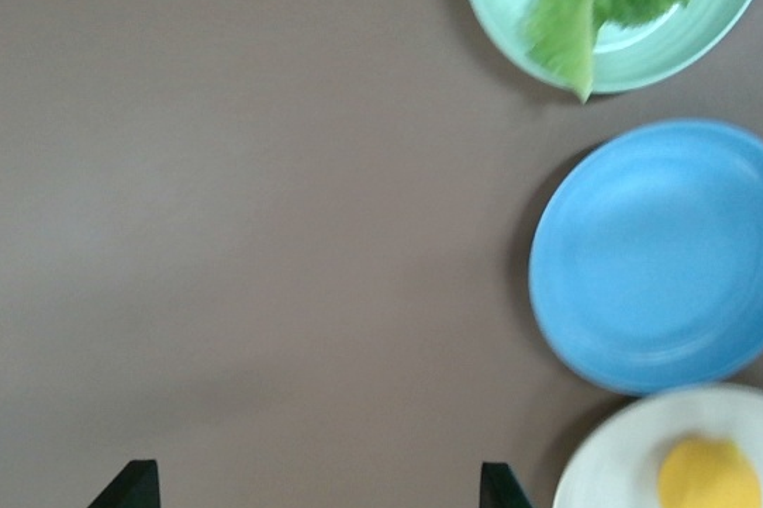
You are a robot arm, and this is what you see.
Would a leftward move of the gripper carry it away from the lemon?
[A] Yes
[B] No
=> A
Does a 10 centimeters forward stroke of the gripper carry the fingertips past the lemon?
[A] Yes
[B] No
=> B
